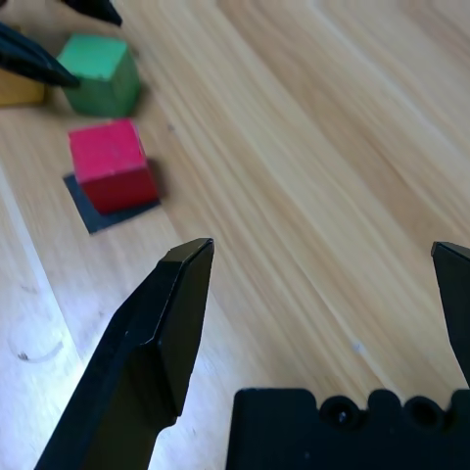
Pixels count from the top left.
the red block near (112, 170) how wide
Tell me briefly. It's about 4.0 cm across.
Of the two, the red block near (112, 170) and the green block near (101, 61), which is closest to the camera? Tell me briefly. The red block is in front.
